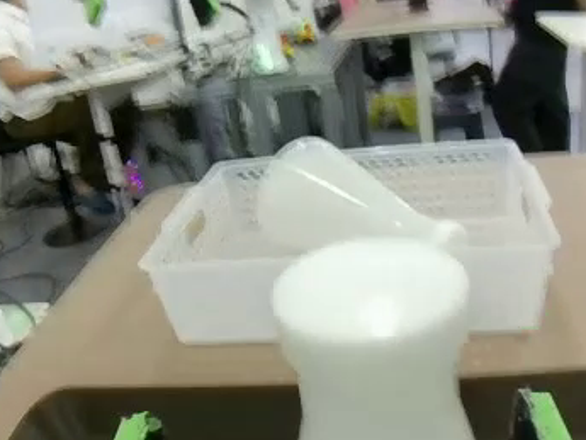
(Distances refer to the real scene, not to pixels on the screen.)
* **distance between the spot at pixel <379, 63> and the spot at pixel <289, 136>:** 1.49m
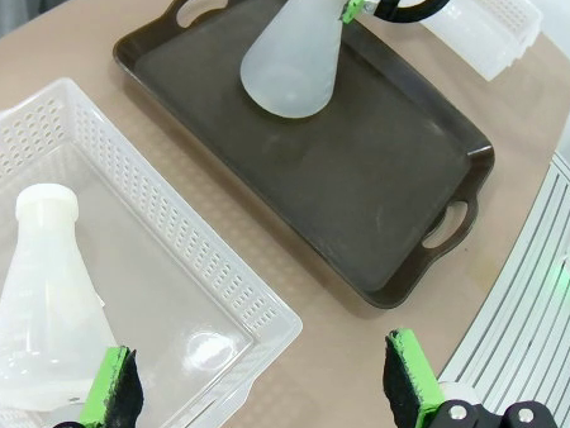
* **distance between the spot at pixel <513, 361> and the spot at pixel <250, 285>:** 0.50m
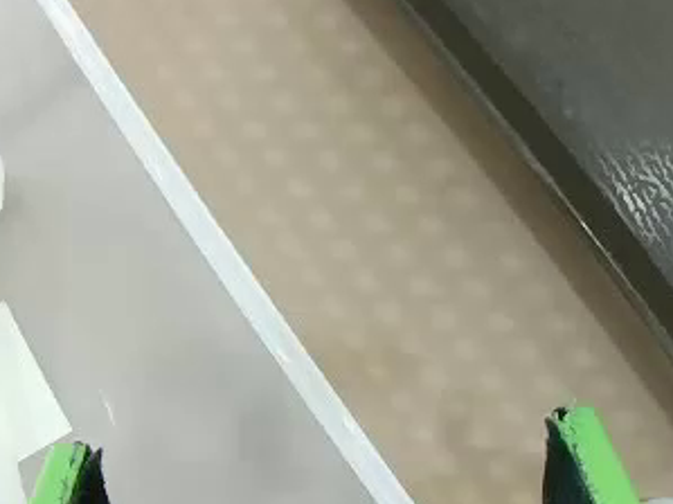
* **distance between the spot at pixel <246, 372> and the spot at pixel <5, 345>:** 0.08m
